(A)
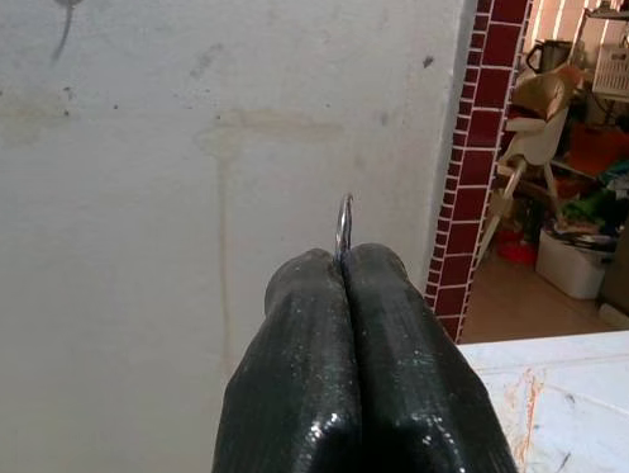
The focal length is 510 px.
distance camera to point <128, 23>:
53 cm
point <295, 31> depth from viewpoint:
57 cm
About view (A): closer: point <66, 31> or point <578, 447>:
point <578, 447>
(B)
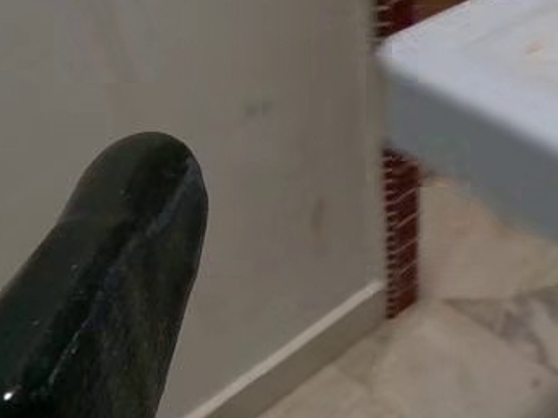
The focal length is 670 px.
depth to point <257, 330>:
88 cm
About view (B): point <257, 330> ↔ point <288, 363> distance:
9 cm
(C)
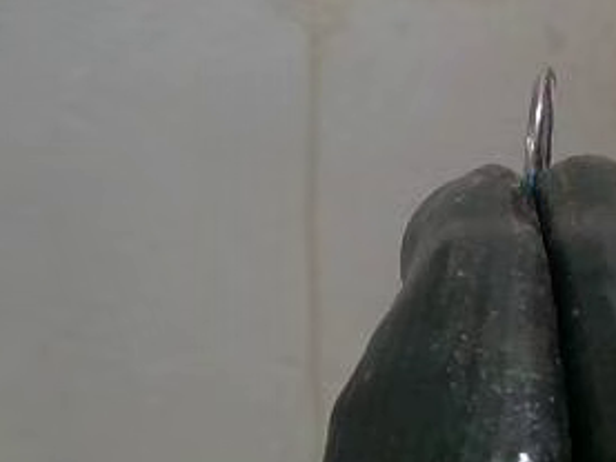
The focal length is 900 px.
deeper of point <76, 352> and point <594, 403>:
point <76, 352>
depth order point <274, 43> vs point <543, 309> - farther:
point <274, 43>
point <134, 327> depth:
71 cm
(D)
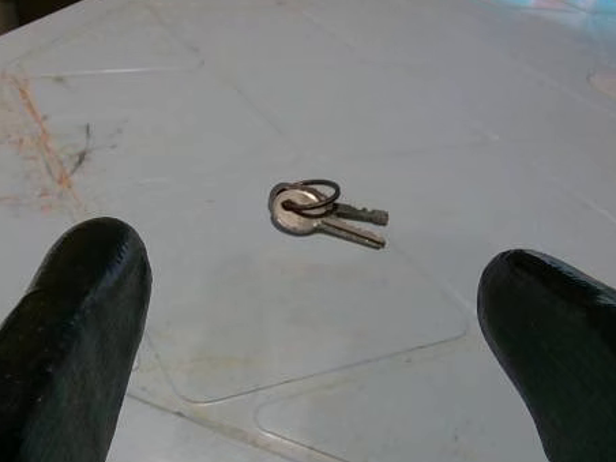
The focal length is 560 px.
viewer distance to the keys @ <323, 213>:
23 cm
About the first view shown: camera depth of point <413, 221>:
70 cm
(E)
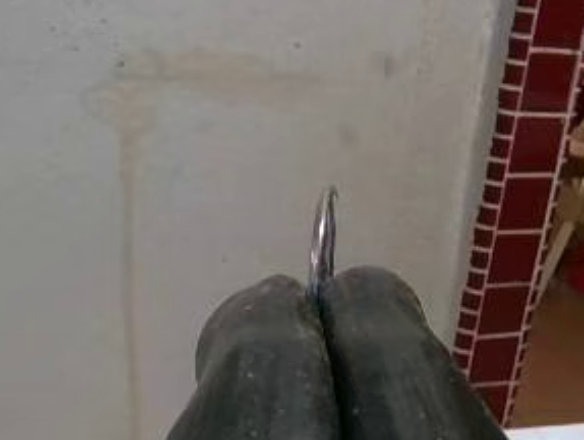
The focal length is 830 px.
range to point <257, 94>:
63 cm
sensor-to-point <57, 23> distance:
57 cm
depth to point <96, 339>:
66 cm
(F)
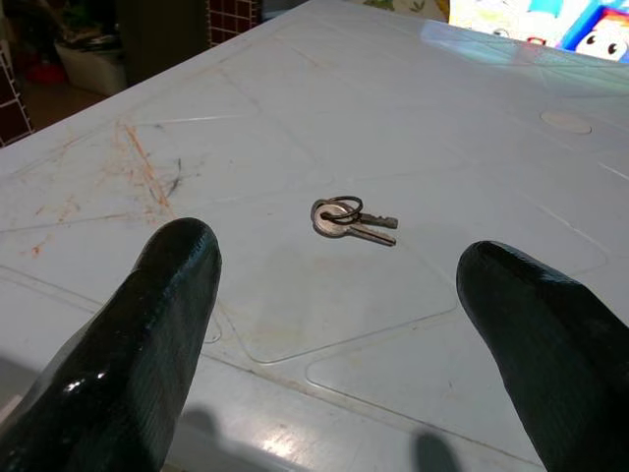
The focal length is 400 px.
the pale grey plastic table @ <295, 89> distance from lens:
37 cm
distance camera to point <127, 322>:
6 cm
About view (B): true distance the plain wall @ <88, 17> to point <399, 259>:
57 cm
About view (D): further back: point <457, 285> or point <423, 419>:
point <457, 285>
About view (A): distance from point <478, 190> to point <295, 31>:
31 cm
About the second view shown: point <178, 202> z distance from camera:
9 cm
